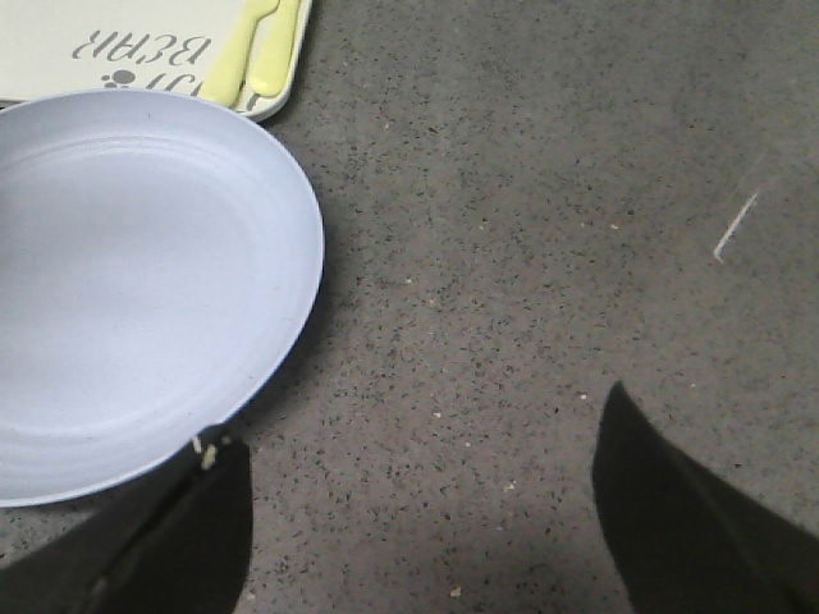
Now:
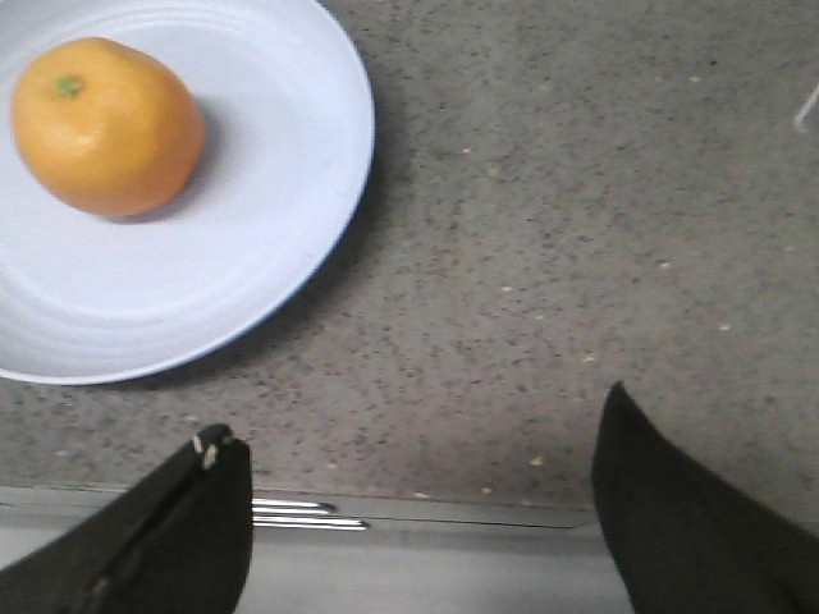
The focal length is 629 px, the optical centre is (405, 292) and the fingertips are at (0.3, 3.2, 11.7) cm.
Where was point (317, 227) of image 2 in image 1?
[261, 349]
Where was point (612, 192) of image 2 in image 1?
[538, 326]
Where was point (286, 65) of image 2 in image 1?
[245, 195]
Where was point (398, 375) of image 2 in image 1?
[327, 500]
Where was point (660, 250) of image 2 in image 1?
[580, 382]
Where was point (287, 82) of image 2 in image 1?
[245, 210]
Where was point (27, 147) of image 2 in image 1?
out of view
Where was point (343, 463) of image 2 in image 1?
[263, 594]
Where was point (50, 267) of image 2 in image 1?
out of view
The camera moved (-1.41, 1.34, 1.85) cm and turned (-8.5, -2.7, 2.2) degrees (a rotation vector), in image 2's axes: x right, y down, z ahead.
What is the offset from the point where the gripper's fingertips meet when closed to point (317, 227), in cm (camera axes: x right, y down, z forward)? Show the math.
Match in image 1: (261, 349)
Lens distortion: small
Corrected for the turn = (261, 349) rotated by (8.5, 2.7, -2.2) degrees = (293, 260)
Shift in y = 260 − 227 = 33 px
Pixels from centre = 260 − 292 = -32 px
Depth = (focal length × move down − pixels from centre × move ahead) ÷ shift = (629 × 1.34 − (-32) × 1.85) ÷ 33 = (842.86 − (-59.2)) ÷ 33 = 902.06 ÷ 33 = 27.3 cm
Right of the camera = (x − centre x) × depth ÷ focal length = (317 − 405) × 27.3 ÷ 629 = -3.8 cm
Down from the camera = (y − centre y) × depth ÷ focal length = (227 − 292) × 27.3 ÷ 629 = -2.8 cm
Offset = (right, down, depth) − fingertips = (-3.8, -2.8, 27.3) − (0.3, 3.2, 11.7) = (-4.1, -6.0, 15.6) cm
Would closing now pinch that exact spot? no
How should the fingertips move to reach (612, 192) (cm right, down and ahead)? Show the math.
Match in image 1: (538, 326)
Lens distortion: small
Corrected for the turn = (538, 326) rotated by (8.5, 2.7, -2.2) degrees = (569, 227)
Shift in x = 569 − 612 = -43 px
Pixels from centre = 569 − 405 = 164 px
Depth = (focal length × move right − pixels from centre × move ahead) ÷ shift = (629 × (-1.41) − 164 × 1.85) ÷ (-43) = (-886.89 − 303.4) ÷ (-43) = -1190.29 ÷ (-43) = 27.7 cm
Right of the camera = (x − centre x) × depth ÷ focal length = (612 − 405) × 27.7 ÷ 629 = 9.1 cm
Down from the camera = (y − centre y) × depth ÷ focal length = (192 − 292) × 27.7 ÷ 629 = -4.4 cm
Offset = (right, down, depth) − fingertips = (9.1, -4.4, 27.7) − (0.3, 3.2, 11.7) = (8.8, -7.6, 16.0) cm
Would closing now pinch that exact spot? no
